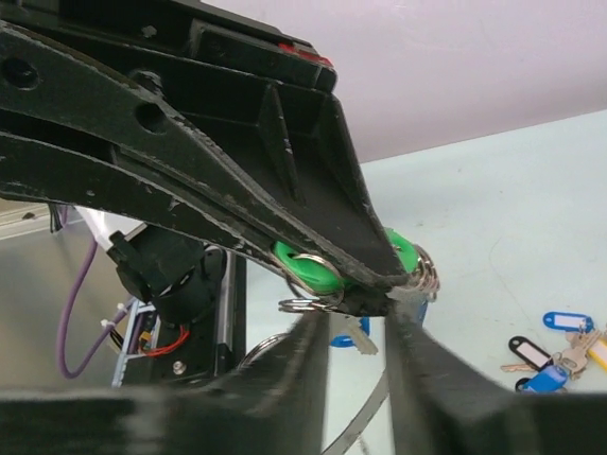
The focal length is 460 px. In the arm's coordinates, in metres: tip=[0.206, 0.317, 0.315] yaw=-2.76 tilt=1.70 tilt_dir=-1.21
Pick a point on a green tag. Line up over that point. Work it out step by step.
Green tag: pixel (315, 275)
Where the gripper would land: (356, 308)
Error right in the picture ≈ -0.007 m
Error up in the picture ≈ -0.010 m (as if seen from straight overhead; perspective puts the point's pixel above the landing spot)
Picture right, in the arm's axes = (cos(yaw), sin(yaw)) = (cos(-2.76), sin(-2.76)) = (-0.928, -0.372)
Picture up, in the arm's axes = (-sin(yaw), cos(yaw)) = (0.372, -0.928)
Move = error right × picture right + error up × picture up = -0.007 × (-0.928, -0.372) + (-0.010) × (0.372, -0.928) = (0.003, 0.012) m
Goal = tip + move = (0.206, 0.317) + (0.003, 0.012) = (0.209, 0.329) m
Length of the move = √(0.003² + 0.012²) = 0.012 m
Lined up before moving (within 0.02 m)? 0.012 < 0.02, so yes
